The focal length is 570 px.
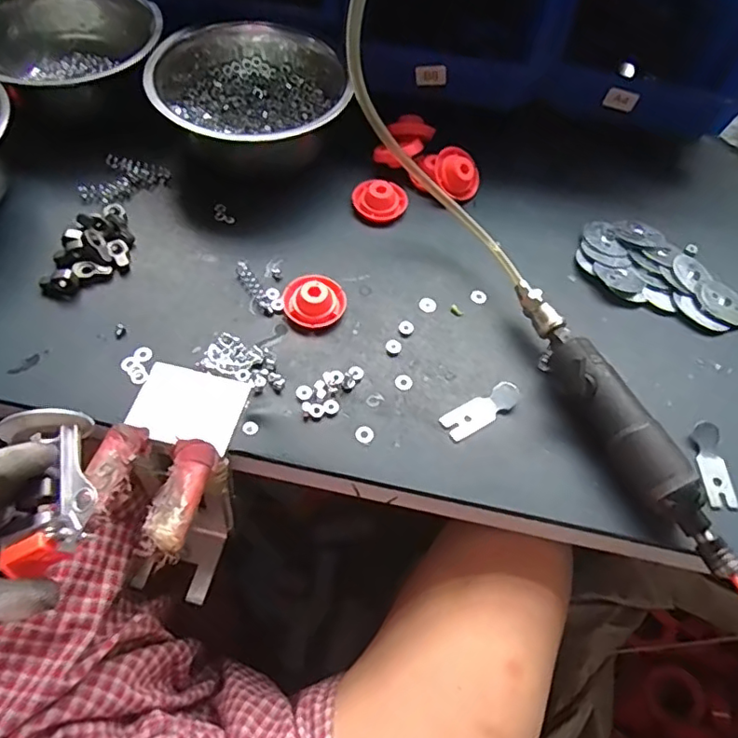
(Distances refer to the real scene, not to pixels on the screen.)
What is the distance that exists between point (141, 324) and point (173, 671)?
0.926 feet

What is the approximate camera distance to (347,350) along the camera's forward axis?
1.470ft

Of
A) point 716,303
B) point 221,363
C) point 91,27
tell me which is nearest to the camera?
point 221,363

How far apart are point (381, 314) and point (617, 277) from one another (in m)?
0.213

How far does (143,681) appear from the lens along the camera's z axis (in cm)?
43.0

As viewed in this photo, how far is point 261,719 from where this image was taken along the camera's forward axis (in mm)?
440

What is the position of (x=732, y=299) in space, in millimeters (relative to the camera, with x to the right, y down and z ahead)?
(320, -62, 508)

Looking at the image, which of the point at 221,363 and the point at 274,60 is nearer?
the point at 221,363

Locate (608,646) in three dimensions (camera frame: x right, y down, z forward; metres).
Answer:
(0.238, 0.274, 0.579)

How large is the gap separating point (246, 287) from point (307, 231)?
82 millimetres

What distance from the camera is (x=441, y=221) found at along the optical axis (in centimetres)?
52.2

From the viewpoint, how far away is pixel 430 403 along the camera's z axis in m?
0.433

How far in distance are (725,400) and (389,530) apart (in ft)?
1.859

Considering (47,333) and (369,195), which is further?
(369,195)

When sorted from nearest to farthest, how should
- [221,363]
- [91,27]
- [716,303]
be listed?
1. [221,363]
2. [716,303]
3. [91,27]

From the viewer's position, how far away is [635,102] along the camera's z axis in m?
0.560

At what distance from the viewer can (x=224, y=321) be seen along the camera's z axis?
0.449 m

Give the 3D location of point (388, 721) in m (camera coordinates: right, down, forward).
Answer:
(0.013, 0.244, 0.402)

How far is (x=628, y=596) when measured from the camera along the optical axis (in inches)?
22.81

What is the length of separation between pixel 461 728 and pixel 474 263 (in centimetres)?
35.4

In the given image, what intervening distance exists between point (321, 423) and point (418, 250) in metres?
0.192

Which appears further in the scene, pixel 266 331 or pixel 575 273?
pixel 575 273

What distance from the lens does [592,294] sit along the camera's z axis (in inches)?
19.80
